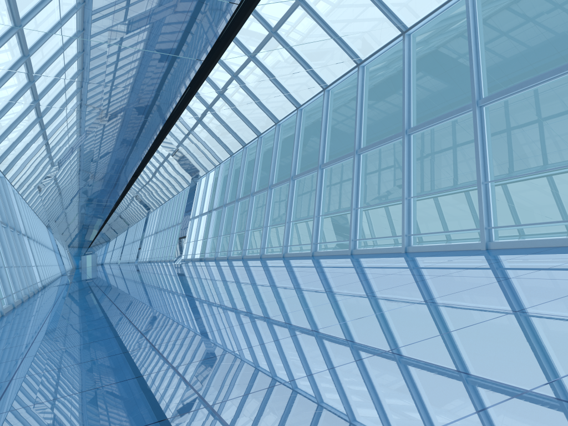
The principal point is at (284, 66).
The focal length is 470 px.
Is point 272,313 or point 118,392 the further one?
point 272,313

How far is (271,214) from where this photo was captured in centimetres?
3313

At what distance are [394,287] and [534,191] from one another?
52150 mm

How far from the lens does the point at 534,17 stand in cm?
5629

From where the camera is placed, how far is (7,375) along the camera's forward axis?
3.61 meters

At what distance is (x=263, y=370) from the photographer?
2.63 meters

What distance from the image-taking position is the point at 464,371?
2.10 m

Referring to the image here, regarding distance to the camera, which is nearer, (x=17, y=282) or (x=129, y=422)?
(x=129, y=422)

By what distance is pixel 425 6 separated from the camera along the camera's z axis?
29.9 feet

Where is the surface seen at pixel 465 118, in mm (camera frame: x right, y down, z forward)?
(19332, 5568, 49978)

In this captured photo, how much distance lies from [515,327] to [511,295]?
3.20 feet

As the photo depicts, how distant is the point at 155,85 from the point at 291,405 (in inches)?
292

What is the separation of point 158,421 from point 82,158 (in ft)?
47.5

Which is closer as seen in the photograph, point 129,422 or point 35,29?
point 129,422

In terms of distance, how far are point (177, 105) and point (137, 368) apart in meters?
7.51

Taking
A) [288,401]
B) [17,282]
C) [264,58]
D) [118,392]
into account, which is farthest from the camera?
[17,282]

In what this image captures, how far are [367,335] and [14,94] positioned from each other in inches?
355

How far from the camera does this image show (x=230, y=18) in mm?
6737

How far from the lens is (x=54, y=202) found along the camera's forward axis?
26218 millimetres

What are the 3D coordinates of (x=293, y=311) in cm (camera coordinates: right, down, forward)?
(9, 228, 437)

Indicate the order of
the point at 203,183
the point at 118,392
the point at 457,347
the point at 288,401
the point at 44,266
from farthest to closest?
the point at 203,183 → the point at 44,266 → the point at 118,392 → the point at 457,347 → the point at 288,401

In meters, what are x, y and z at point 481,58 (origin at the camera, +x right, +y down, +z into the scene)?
(22.64, -0.93, 53.76)

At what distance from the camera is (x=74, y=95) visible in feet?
31.5
